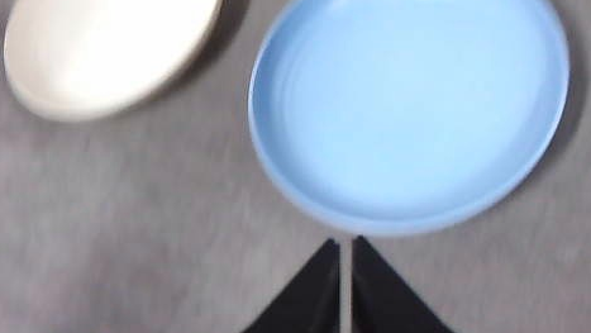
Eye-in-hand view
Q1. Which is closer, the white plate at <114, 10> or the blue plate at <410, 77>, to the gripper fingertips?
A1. blue plate

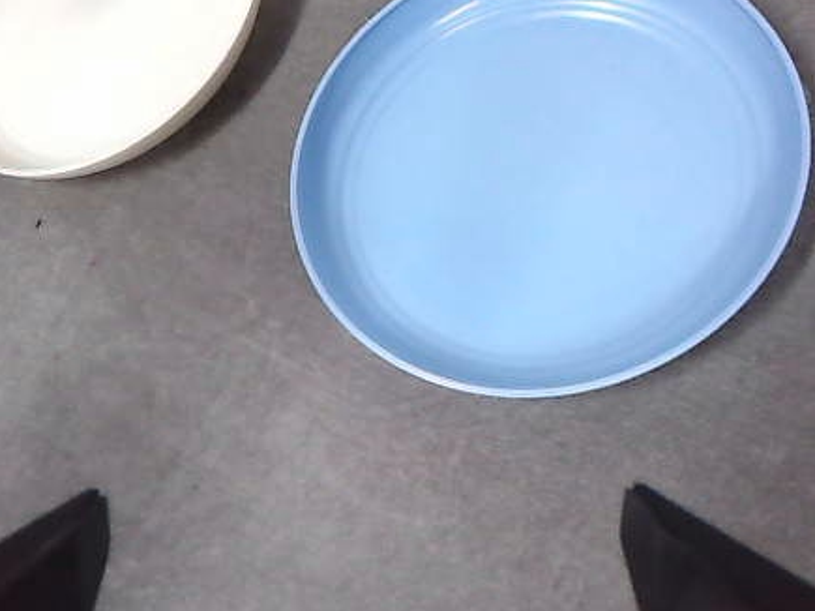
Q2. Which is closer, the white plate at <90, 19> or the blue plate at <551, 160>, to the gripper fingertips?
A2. blue plate

